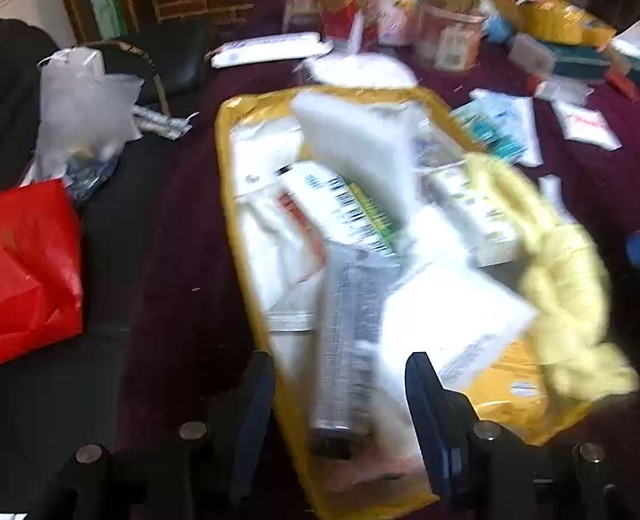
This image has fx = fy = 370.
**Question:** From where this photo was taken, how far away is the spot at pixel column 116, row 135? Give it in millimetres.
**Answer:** It's roughly 739 millimetres from the lens.

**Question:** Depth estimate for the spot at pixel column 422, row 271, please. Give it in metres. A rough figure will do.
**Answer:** 0.18 metres, roughly.

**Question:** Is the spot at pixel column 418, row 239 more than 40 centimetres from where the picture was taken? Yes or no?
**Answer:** no

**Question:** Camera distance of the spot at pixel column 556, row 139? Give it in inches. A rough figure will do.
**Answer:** Its depth is about 13 inches.

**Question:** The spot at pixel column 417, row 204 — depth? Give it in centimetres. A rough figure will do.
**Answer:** That's 21 centimetres.

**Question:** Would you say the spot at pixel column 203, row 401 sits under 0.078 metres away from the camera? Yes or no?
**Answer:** no

